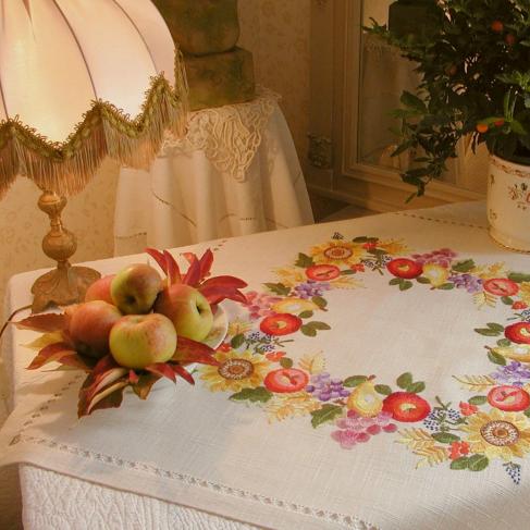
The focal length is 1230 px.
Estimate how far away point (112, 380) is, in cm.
144.1
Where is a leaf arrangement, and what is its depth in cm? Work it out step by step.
Location: (106, 366)
Edge pixels: (27, 368), (245, 283)
Apparent span = √((245 - 27)² + (368 - 283)²) = 234 px
True span ≈ 27.9 cm
Distance = focal length × true span / apparent span = 1230 × 27.9 / 234 = 146.7 cm
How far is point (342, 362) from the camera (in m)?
1.568
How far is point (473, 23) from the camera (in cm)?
172.5
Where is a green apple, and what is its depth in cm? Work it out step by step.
Location: (143, 340)
Edge pixels: (110, 345), (175, 334)
Apparent span = √((175 - 110)² + (345 - 334)²) = 66 px
True span ≈ 7.8 cm
Distance = focal length × true span / apparent span = 1230 × 7.8 / 66 = 145.4 cm
